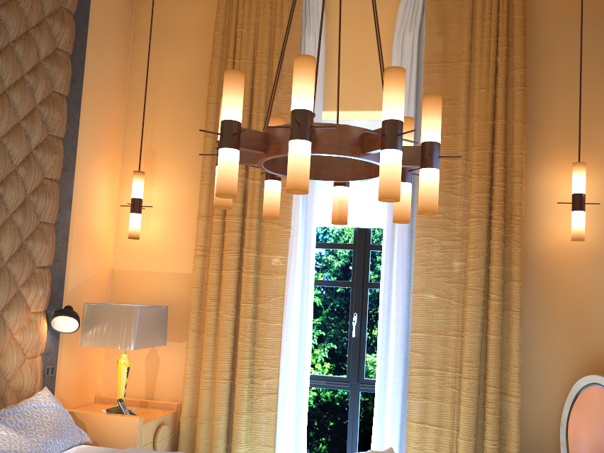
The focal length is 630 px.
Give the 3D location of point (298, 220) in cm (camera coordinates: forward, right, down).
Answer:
(469, -2, -4)

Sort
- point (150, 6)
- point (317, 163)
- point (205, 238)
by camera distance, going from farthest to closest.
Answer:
point (150, 6), point (205, 238), point (317, 163)

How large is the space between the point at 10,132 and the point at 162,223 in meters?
1.50

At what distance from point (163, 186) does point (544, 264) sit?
299cm

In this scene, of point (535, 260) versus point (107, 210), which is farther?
point (107, 210)

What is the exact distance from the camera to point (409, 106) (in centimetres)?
464

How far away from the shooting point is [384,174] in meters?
2.45

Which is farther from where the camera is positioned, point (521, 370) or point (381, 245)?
point (381, 245)

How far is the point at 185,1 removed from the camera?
5308mm

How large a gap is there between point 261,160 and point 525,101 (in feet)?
8.08

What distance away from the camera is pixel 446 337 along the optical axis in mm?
4368

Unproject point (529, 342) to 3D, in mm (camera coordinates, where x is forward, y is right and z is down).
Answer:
(4366, 1606, 814)

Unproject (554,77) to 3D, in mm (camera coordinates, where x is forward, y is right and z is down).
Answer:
(4552, 1837, -1085)

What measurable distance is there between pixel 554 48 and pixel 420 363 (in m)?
2.49

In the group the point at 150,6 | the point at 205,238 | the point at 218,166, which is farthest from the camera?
the point at 150,6

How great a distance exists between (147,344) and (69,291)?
71 centimetres

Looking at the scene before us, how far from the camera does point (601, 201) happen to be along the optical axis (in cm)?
437

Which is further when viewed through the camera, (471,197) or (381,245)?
(381,245)

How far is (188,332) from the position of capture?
473cm

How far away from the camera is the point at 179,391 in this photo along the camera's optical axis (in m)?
4.90

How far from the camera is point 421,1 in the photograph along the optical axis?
476 centimetres

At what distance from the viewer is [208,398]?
463 cm

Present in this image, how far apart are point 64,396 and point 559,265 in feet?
12.0
